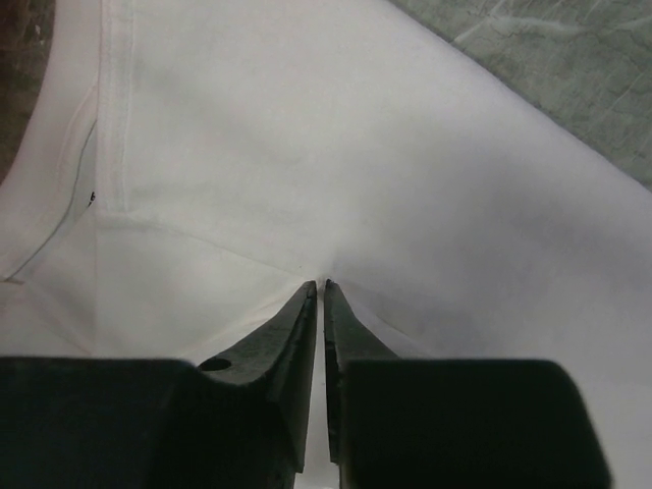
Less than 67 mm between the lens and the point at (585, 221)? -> no
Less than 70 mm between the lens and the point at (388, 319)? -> no
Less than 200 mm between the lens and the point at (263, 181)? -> yes
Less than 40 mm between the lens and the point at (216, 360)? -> no
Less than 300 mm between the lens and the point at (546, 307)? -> yes
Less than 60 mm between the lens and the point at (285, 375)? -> no
